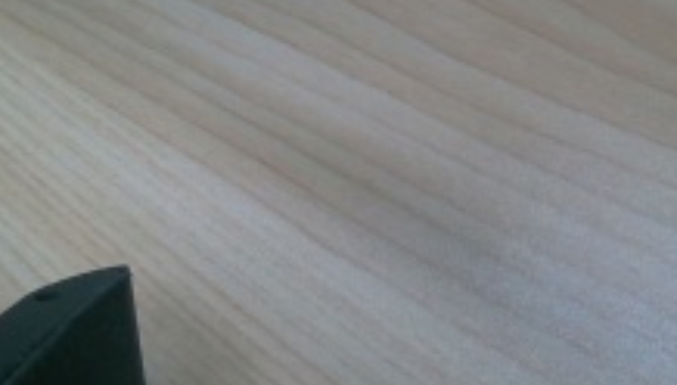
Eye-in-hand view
How far away does the spot at pixel 290,110 sit from the point where this was shot? A rough figure will do. -> 12 cm.
If you measured straight from the spot at pixel 597,166 to the spot at pixel 197,324 with a ruler, what would you get? A rough figure will do. -> 7 cm.
From the camera, how far is the spot at pixel 194,256? A rough figure will do. -> 11 cm.
Which is farther from the spot the photo was taken from, the spot at pixel 417,38 or the spot at pixel 197,324? -> The spot at pixel 417,38.
Please report the distance between the lens and the spot at pixel 597,166. A rough figure will do. -> 11 cm.
Which is at a greater distance from the camera, the spot at pixel 576,287 or the spot at pixel 10,72? -> The spot at pixel 10,72.
